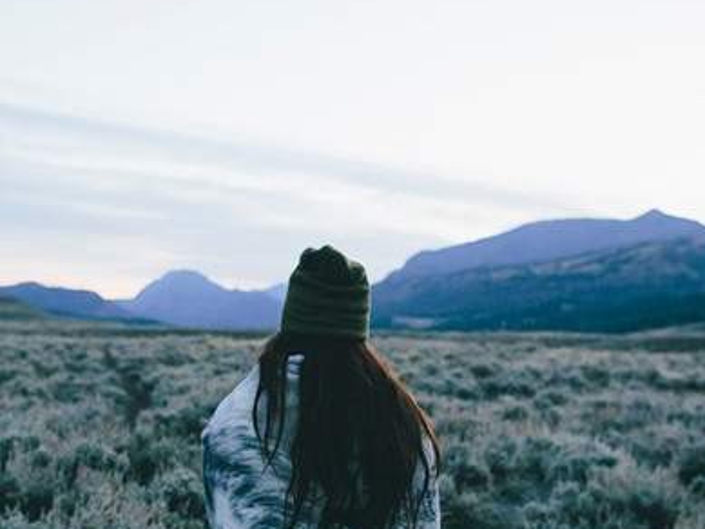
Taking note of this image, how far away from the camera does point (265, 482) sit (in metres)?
1.75

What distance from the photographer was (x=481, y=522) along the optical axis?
22.0 feet

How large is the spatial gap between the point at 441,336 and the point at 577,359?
38.6 metres

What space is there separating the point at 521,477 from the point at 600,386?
10.6 metres

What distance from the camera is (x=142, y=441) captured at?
868 centimetres

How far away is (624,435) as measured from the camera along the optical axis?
9.91 metres

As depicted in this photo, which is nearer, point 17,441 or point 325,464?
point 325,464

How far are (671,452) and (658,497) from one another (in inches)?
115

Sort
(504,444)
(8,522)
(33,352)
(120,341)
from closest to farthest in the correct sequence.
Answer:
(8,522)
(504,444)
(33,352)
(120,341)

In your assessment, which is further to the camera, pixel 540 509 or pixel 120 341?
pixel 120 341

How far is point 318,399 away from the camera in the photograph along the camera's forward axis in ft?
5.93

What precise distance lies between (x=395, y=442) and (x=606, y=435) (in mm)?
9712

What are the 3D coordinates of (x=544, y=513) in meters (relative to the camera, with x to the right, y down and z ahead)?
(1.93, 2.52, 6.30)

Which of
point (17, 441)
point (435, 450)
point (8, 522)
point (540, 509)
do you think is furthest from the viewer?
point (17, 441)

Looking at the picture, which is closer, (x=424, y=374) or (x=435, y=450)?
(x=435, y=450)

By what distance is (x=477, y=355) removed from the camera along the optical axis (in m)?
28.6

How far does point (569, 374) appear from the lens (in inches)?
766

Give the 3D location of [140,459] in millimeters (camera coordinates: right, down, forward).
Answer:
(-2596, 2410, 7670)

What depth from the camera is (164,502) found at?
569 centimetres

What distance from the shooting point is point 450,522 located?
6.64 metres

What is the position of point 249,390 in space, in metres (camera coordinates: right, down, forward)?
(-0.31, 0.39, 1.93)

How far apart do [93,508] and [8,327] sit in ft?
234

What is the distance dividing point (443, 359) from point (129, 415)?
1580cm
